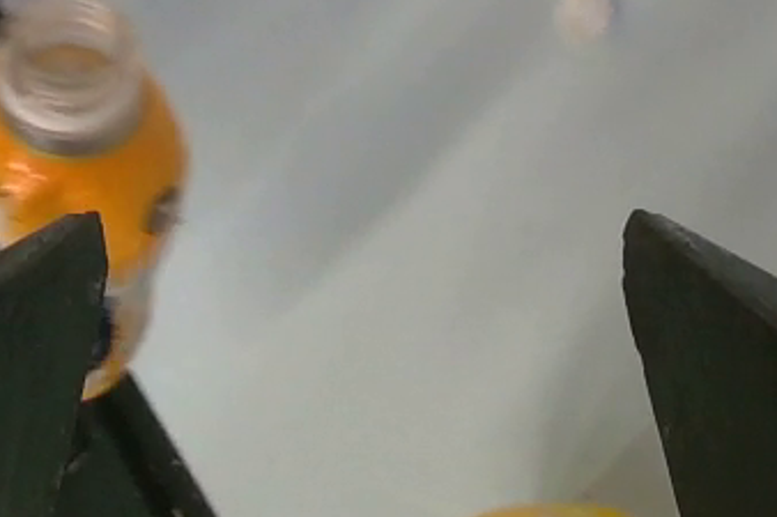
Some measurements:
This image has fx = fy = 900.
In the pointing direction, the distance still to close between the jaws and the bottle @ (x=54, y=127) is 42 mm.
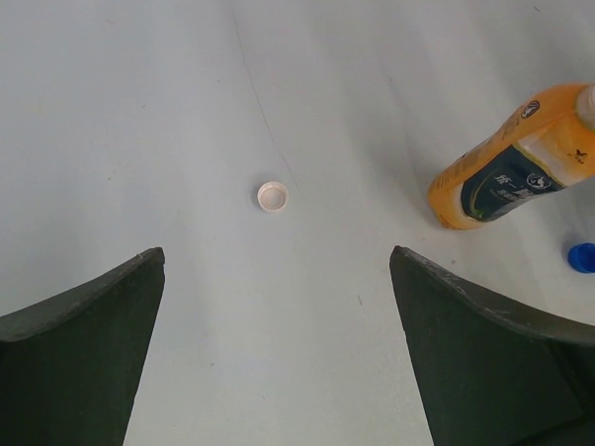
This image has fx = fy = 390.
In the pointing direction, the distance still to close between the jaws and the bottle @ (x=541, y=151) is 109 mm.
